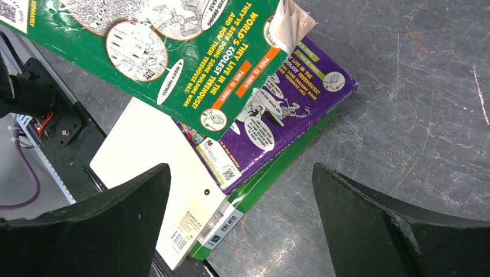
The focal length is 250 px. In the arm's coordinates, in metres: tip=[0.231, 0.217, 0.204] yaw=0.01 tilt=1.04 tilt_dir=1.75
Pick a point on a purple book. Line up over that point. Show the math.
Purple book: at (310, 85)
Spot straight below the gripper: (282, 169)
Error right in the picture: about 0.041 m
Error up in the picture: about 0.095 m
Picture right, in the arm's axes = (cos(yaw), sin(yaw)) = (cos(0.01), sin(0.01)) = (1.000, 0.010)
Picture up, in the arm's axes = (-sin(yaw), cos(yaw)) = (-0.010, 1.000)
Move = error right * picture right + error up * picture up = 0.041 * (1.000, 0.010) + 0.095 * (-0.010, 1.000) = (0.040, 0.095) m
Goal = tip + move = (0.231, 0.217) + (0.040, 0.095) = (0.271, 0.312) m
Length of the move = sqrt(0.040^2 + 0.095^2) = 0.103 m
Lined up already (within 0.02 m)? 0.103 >= 0.02, so no
